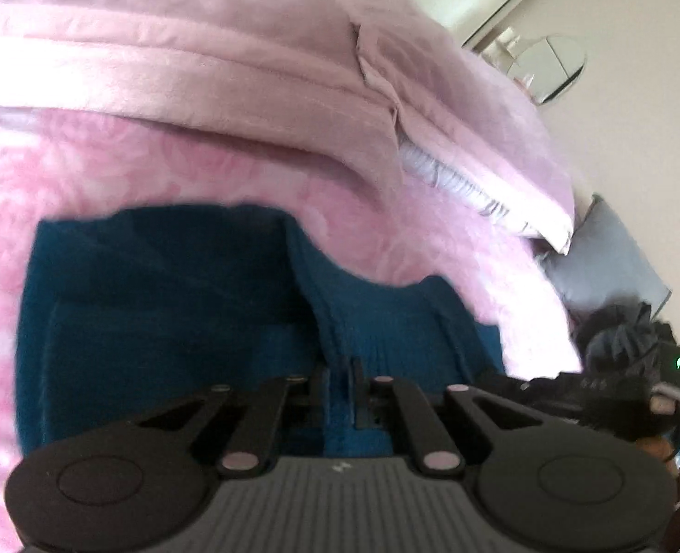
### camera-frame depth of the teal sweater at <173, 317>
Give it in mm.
169

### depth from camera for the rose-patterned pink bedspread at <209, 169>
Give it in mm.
270

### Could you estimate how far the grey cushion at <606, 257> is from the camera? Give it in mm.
739

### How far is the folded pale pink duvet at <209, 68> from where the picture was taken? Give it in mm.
226

